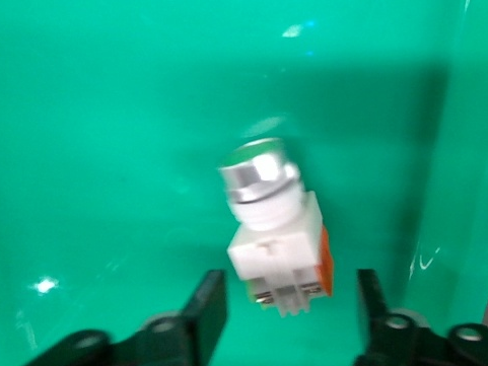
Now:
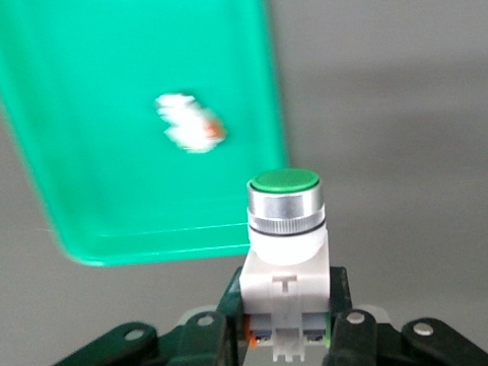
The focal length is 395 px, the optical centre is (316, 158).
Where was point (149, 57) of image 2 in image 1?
[185, 40]
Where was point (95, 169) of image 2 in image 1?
[3, 272]
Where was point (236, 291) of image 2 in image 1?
on the gripper
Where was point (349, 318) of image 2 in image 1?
on the gripper
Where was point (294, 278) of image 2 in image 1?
moved
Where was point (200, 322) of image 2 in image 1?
on the gripper
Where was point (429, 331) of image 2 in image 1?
on the gripper
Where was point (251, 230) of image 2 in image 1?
moved
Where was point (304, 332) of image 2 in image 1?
moved
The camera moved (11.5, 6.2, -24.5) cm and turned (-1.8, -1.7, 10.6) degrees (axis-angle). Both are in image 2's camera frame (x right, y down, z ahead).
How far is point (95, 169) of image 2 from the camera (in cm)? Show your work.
In image 1: (3, 272)
Lens distortion: small
Without the rotation = (3, 272) rotated by (1.8, 1.7, -10.6) degrees = (49, 309)
Shift in y = 309 - 169 = 140 px
Pixels from centre = 309 - 158 = 151 px
Depth = (focal length * move down - pixels from centre * move ahead) / shift = (395 * 6.2 - 151 * (-24.5)) / 140 = (2449 - (-3699.5)) / 140 = 6148.5 / 140 = 43.9 cm
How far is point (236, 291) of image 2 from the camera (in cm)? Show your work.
In image 1: it moves with the camera, so can't triangulate
Depth: about 13.9 cm
